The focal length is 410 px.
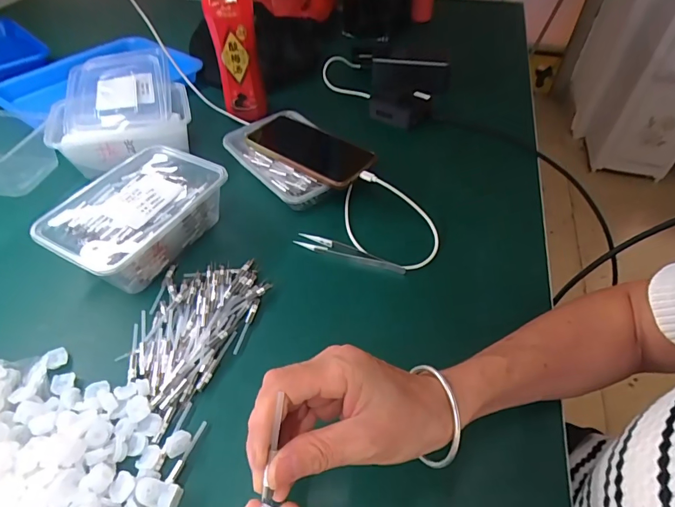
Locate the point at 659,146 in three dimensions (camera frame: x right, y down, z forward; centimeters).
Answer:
(134.9, -44.7, 170.5)

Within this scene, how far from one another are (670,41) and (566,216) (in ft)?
2.261

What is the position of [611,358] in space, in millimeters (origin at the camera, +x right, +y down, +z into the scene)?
(213, 81, 318)

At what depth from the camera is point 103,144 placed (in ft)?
1.703

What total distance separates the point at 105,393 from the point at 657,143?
6.958ft

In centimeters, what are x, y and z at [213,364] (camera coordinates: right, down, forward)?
(-10.9, 9.7, 36.4)

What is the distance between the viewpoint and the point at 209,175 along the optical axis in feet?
1.495

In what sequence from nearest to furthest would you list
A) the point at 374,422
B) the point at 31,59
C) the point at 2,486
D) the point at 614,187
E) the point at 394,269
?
the point at 374,422, the point at 2,486, the point at 394,269, the point at 31,59, the point at 614,187

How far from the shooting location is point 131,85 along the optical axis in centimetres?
57.5

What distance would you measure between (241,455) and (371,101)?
51.1cm

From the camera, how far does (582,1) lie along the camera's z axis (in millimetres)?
2088

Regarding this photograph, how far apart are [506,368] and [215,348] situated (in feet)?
0.791

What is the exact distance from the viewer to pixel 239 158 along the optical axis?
53.5 cm

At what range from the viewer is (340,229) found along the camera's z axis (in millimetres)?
476

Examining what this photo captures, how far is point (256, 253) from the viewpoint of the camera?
1.520ft

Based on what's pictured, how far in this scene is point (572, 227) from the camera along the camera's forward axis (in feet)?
5.368

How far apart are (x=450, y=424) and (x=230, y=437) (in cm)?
18.5

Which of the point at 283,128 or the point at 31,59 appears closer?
the point at 283,128

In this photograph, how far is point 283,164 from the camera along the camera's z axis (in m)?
0.513

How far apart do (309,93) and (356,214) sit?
12.37 inches

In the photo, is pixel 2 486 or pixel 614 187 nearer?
pixel 2 486

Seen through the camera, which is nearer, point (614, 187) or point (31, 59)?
point (31, 59)

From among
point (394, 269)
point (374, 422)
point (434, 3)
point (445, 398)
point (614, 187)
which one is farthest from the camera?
point (614, 187)
